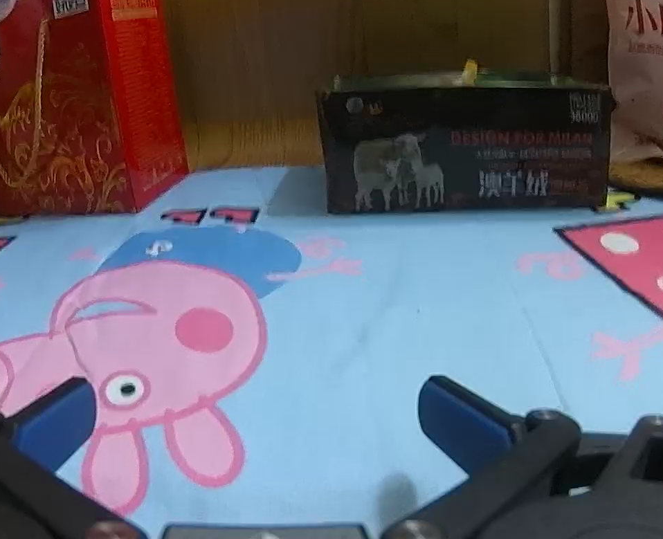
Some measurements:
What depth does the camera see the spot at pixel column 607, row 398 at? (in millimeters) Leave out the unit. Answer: 172
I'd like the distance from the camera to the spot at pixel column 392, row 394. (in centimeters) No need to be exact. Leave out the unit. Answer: 19
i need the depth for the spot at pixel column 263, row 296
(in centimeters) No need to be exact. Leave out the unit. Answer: 25
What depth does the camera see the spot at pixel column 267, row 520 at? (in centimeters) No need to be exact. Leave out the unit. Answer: 14
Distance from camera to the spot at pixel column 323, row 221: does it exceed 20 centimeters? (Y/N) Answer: Y
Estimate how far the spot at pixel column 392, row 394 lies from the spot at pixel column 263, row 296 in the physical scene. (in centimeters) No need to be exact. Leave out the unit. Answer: 9
